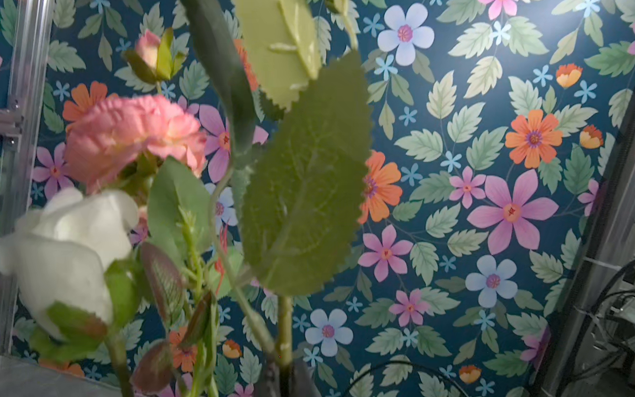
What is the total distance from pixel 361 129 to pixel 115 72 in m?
0.64

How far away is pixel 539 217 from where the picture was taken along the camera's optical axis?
605 mm

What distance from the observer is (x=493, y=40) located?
0.55 meters

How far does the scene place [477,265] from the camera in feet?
2.03

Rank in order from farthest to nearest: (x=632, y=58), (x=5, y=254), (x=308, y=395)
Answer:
(x=632, y=58), (x=5, y=254), (x=308, y=395)

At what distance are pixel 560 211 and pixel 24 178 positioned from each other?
0.96m

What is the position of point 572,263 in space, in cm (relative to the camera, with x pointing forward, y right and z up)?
(62.0, 44.8, -10.8)

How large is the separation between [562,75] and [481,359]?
1.605 feet

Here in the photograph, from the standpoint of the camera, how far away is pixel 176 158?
16.8cm

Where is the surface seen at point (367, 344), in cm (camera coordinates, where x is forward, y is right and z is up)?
(64.4, 9.3, -26.3)

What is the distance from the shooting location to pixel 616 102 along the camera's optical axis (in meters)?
0.58

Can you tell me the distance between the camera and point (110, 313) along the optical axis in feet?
0.40

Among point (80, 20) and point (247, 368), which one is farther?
point (247, 368)

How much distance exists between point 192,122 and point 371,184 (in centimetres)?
44.1

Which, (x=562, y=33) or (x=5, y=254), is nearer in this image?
(x=5, y=254)

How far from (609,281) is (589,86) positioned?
302 millimetres

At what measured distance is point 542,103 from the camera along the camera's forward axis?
572 mm

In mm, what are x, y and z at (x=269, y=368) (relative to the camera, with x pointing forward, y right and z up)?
(81, -13, -40)

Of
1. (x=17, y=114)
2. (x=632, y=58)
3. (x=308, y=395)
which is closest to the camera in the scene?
(x=308, y=395)

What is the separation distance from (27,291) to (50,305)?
12mm

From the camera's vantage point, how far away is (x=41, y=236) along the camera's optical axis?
114mm

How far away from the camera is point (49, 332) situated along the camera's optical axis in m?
0.12

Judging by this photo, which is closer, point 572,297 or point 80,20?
point 80,20
